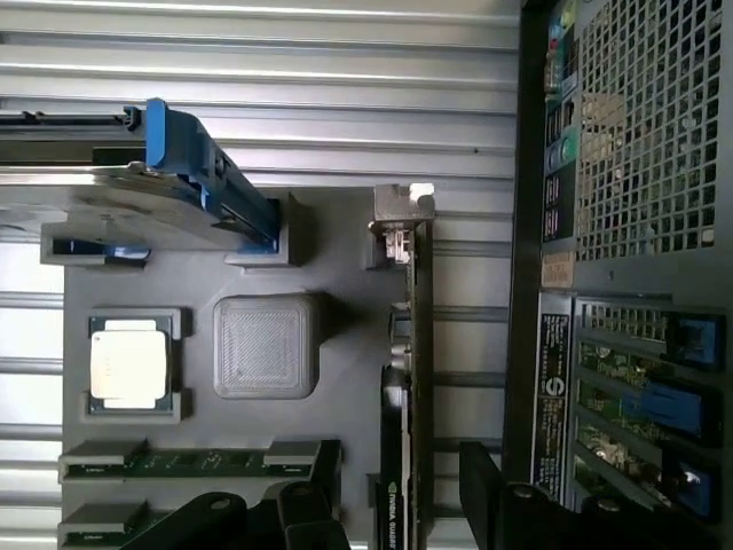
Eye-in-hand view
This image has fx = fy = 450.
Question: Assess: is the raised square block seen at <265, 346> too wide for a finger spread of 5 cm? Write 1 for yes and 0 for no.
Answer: 0

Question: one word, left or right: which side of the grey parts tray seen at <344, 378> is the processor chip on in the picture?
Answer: left

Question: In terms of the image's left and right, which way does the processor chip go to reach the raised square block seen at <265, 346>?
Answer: right

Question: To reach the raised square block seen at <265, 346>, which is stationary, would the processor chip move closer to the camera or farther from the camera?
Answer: closer

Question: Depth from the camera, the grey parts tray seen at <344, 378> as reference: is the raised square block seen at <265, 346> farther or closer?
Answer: closer

